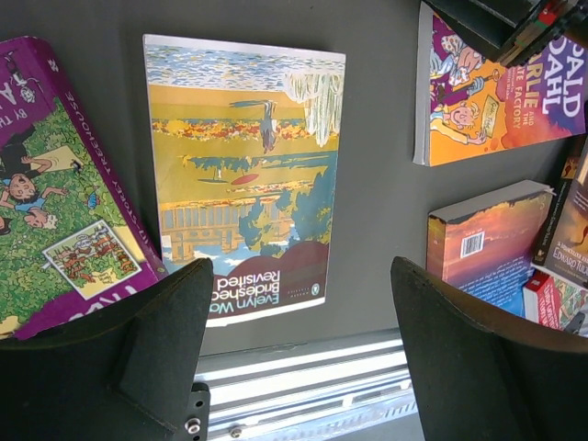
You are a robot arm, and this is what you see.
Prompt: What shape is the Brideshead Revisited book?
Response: It is rectangular.

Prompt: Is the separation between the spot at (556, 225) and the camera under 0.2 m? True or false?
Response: False.

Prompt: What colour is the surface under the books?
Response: The surface is dark grey.

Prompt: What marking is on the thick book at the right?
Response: It has a white barcode label with black lines.

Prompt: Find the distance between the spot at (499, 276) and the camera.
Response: 0.407 m.

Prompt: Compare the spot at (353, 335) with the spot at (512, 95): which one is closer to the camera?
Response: The spot at (512, 95).

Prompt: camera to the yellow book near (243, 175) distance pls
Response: 0.240 m.

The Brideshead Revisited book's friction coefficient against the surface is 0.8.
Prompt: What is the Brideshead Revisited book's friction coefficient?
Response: 0.8

